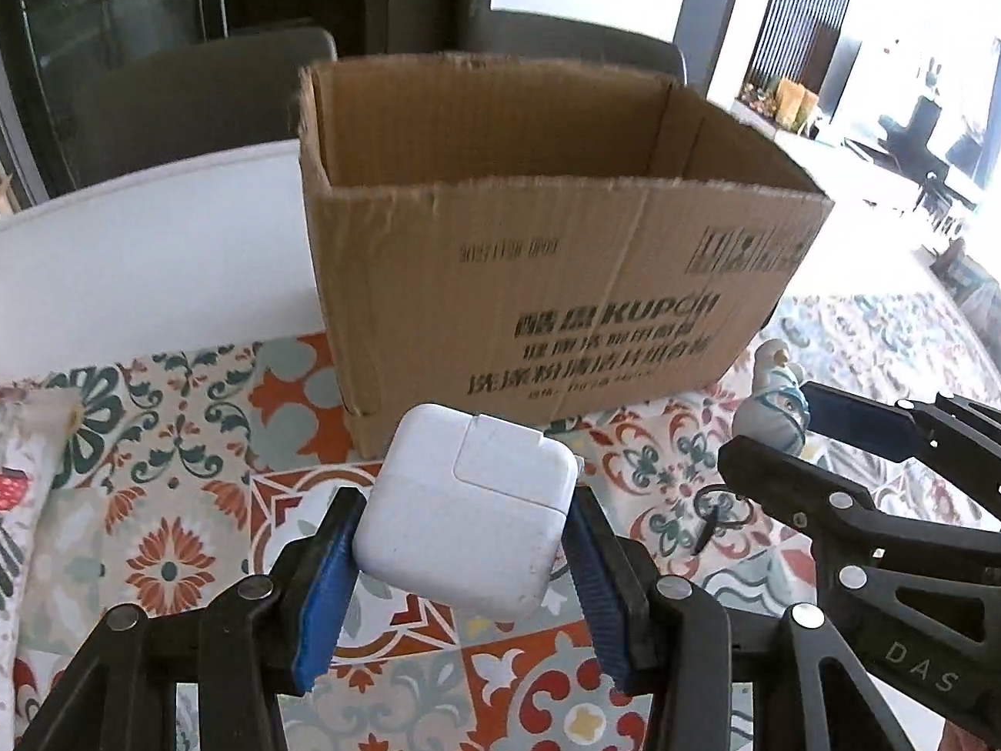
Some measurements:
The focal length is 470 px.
The estimated width of the white power adapter at x=470, y=496 is forty-two millimetres.
From the viewpoint of this photo, the cardboard box at x=535, y=243 is one hundred forty-five millimetres away.
Checking the patterned cloth at x=445, y=732 against the white power adapter at x=470, y=496, the farther from the camera turns out to be the patterned cloth.
